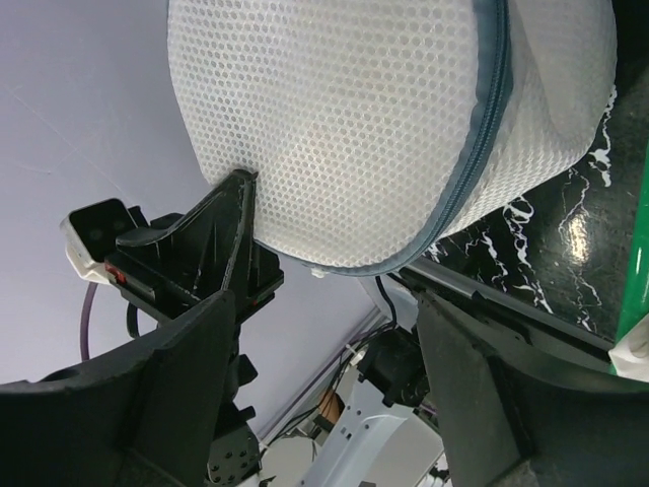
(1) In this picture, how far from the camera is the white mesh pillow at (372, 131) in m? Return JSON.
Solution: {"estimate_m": 0.161}
